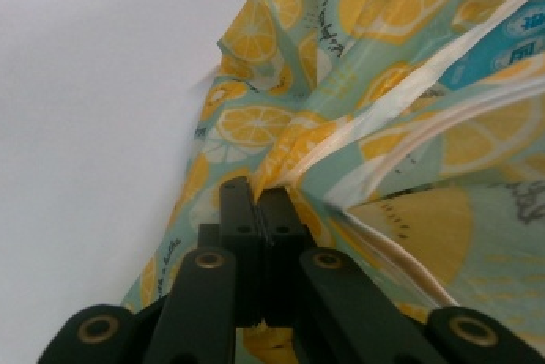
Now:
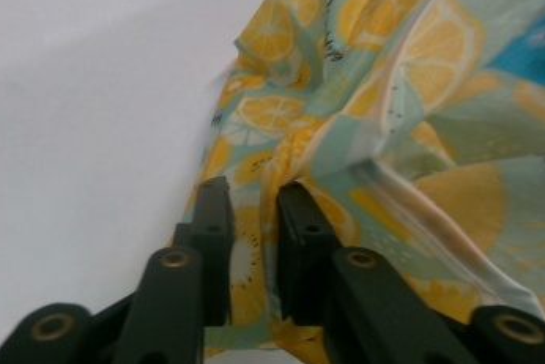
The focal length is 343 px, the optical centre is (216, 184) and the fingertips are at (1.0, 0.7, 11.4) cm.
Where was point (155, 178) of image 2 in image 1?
[138, 191]
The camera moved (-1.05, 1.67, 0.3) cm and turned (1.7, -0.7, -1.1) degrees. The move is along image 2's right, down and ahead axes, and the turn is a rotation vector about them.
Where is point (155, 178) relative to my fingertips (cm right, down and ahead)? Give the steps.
Match in image 1: (138, 191)
Lens distortion: small
With the camera's turn undone = (138, 191) rotated by (-1.7, 0.7, 1.1) degrees = (142, 200)
Shift in y = 200 - 178 = 22 px
Pixels from centre = 200 - 184 = 16 px
Depth = (focal length * move down - pixels from centre * move ahead) / shift = (343 * 1.67 - 16 * 0.3) / 22 = (572.81 - 4.8) / 22 = 568.01 / 22 = 25.8 cm
Right of the camera = (x - centre x) * depth / focal length = (155 - 216) * 25.8 / 343 = -4.6 cm
Down from the camera = (y - centre y) * depth / focal length = (178 - 184) * 25.8 / 343 = -0.5 cm
Offset = (right, down, depth) - fingertips = (-4.6, -0.5, 25.8) - (1.0, 0.7, 11.4) = (-5.6, -1.2, 14.4) cm
If I closed now, would that point be between the fingertips? no
